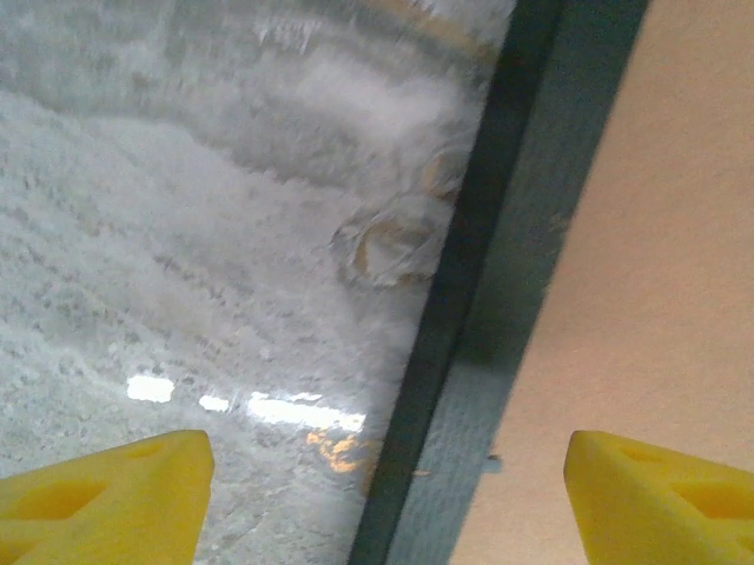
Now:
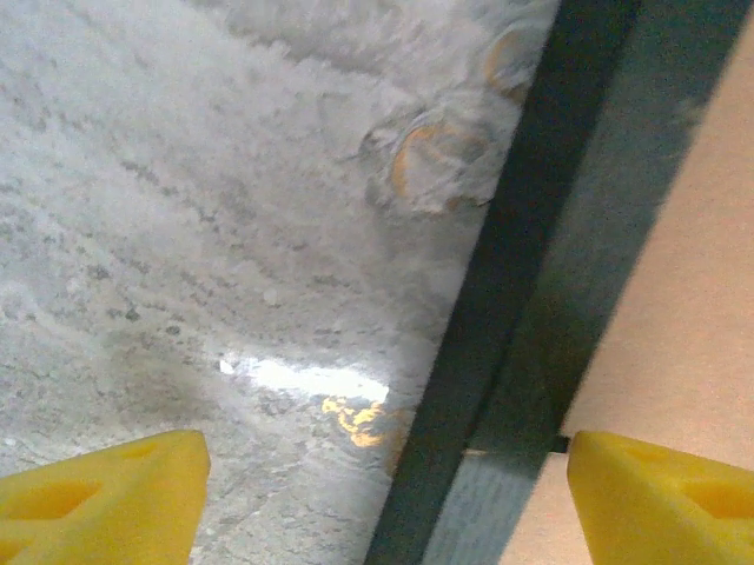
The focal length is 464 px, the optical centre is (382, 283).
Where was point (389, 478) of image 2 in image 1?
[363, 498]
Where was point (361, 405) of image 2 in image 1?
[338, 437]
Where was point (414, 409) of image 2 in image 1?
[381, 439]
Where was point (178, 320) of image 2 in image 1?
[192, 373]
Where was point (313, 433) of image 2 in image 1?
[300, 461]
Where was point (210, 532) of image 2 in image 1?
[214, 547]
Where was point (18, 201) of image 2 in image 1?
[75, 287]
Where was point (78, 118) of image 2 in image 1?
[123, 227]
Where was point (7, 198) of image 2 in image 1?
[68, 285]
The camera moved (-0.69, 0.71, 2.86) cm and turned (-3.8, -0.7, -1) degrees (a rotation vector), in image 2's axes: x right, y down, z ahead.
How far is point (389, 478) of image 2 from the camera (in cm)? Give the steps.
Same point in image 1: (363, 498)
Lens distortion: small
Corrected for the turn = (363, 498) rotated by (3.8, 0.7, 1) degrees = (366, 461)
Shift in x = 366 - 389 = -23 px
Pixels from centre = 366 - 382 = -16 px
Depth = (focal length × move right - pixels from centre × move ahead) / shift = (464 × (-0.69) - (-16) × 2.86) / (-23) = (-320.16 - (-45.76)) / (-23) = -274.4 / (-23) = 11.9 cm
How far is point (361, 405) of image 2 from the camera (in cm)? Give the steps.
Same point in image 1: (338, 437)
Lens distortion: small
Corrected for the turn = (338, 437) rotated by (3.8, 0.7, 1) degrees = (342, 403)
Shift in x = 342 - 361 = -19 px
Pixels from centre = 342 - 382 = -40 px
Depth = (focal length × move right - pixels from centre × move ahead) / shift = (464 × (-0.69) - (-40) × 2.86) / (-19) = (-320.16 - (-114.4)) / (-19) = -205.76 / (-19) = 10.8 cm
